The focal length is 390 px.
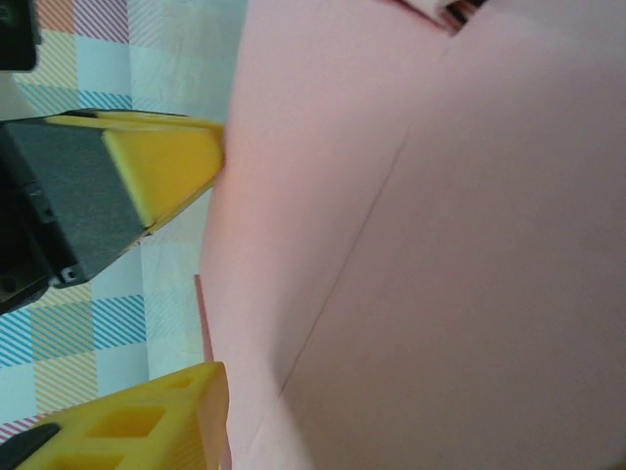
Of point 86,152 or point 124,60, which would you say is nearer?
point 86,152

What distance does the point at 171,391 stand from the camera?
7.5cm

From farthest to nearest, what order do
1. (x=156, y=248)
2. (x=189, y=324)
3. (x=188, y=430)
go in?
(x=156, y=248)
(x=189, y=324)
(x=188, y=430)

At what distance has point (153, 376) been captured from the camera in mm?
598

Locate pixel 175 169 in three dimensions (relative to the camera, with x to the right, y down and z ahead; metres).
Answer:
(-0.049, -0.024, 0.141)

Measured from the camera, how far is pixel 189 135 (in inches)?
5.61

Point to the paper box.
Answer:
(440, 245)

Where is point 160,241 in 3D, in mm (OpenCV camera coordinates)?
(-183, 6, 477)

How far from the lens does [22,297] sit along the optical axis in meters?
0.147

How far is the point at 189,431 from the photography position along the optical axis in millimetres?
68

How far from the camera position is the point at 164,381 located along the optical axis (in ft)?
0.261

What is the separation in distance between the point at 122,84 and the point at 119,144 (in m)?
0.630

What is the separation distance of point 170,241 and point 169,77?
171mm

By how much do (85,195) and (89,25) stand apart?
0.657 metres

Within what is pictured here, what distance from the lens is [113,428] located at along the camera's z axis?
6.9 centimetres

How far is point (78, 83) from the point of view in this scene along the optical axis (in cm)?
62.1

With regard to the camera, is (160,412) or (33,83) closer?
(160,412)

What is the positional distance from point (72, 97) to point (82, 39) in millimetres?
97
